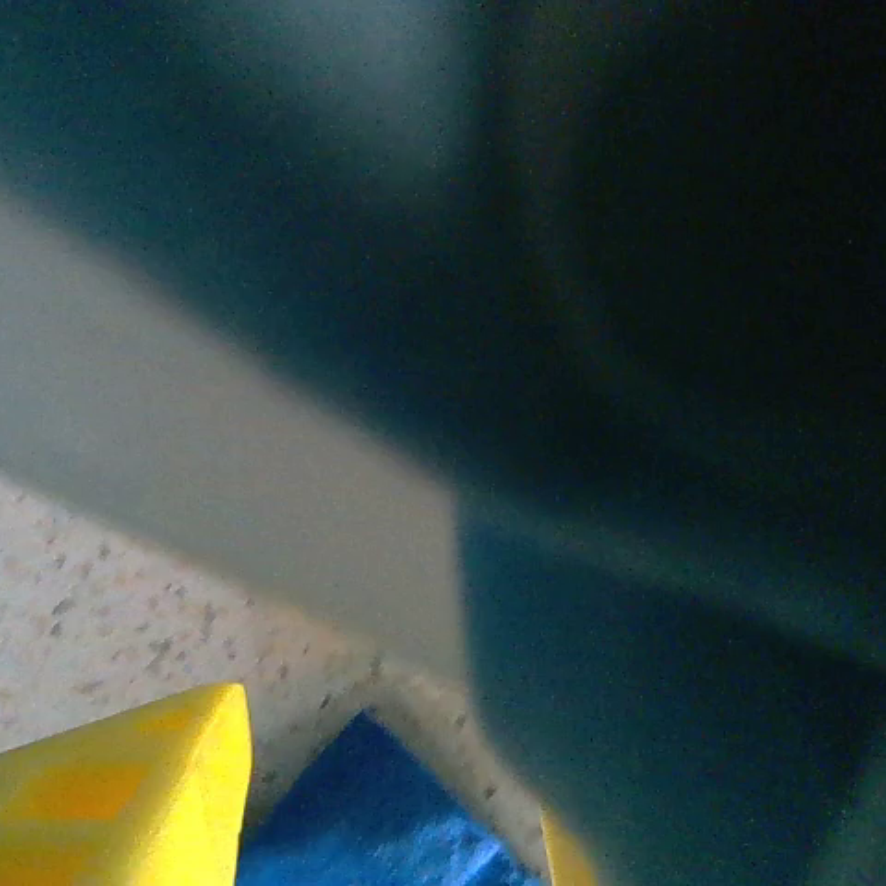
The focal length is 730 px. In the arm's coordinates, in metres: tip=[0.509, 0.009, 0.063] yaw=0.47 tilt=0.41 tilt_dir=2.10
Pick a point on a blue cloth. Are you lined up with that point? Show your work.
Blue cloth: pixel (366, 820)
Where the gripper would land: (395, 621)
Error right in the image ≈ -0.005 m
Error up in the image ≈ -0.032 m
Image right, in the arm's axes = (cos(yaw), sin(yaw)) = (cos(0.47), sin(0.47)) = (0.892, 0.453)
Image up, in the arm's axes = (-sin(yaw), cos(yaw)) = (-0.453, 0.892)
Move = error right × image right + error up × image up = -0.005 × (0.892, 0.453) + (-0.032) × (-0.453, 0.892) = (0.010, -0.031) m
Goal = tip + move = (0.509, 0.009) + (0.010, -0.031) = (0.519, -0.022) m
Distance to move = √(0.010² + (-0.031)²) = 0.033 m
Lined up (within 0.02 m)? 0.033 ≥ 0.02, so no
